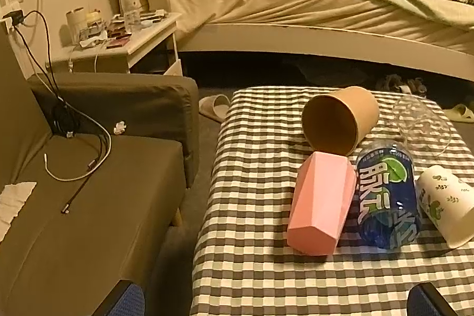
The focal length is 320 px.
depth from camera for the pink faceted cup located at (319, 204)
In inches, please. I'd estimate 11.8 in.
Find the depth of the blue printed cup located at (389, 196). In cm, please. The blue printed cup located at (389, 196) sits about 29.1 cm away.
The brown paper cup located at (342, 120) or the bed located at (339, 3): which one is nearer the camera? The brown paper cup is closer to the camera.
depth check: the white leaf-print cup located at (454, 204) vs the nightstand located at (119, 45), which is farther It would be the nightstand.
